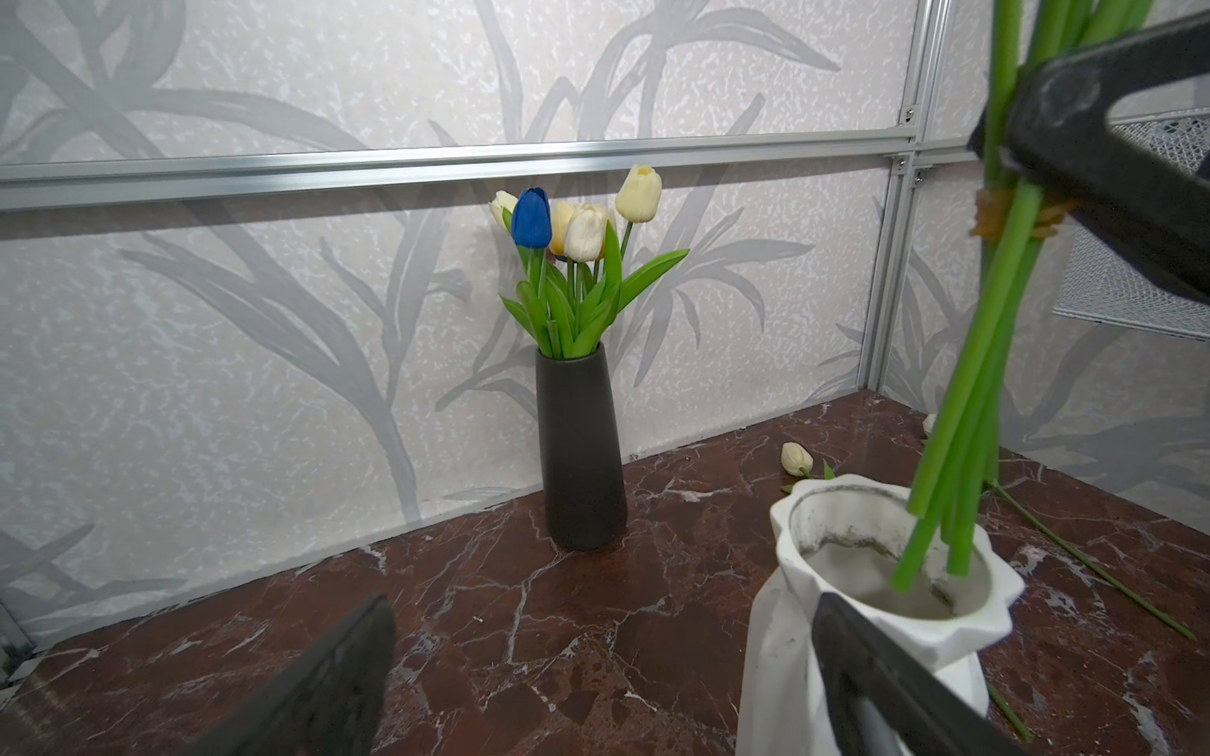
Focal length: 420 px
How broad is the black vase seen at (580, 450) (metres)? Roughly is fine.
Approx. 0.09 meters.
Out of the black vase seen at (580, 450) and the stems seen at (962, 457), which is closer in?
The stems.
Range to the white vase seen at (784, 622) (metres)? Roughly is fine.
Approx. 0.15 meters.
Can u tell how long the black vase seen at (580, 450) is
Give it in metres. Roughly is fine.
Approx. 0.21 meters.
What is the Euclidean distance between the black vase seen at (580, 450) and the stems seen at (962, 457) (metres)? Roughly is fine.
Approx. 0.35 meters.
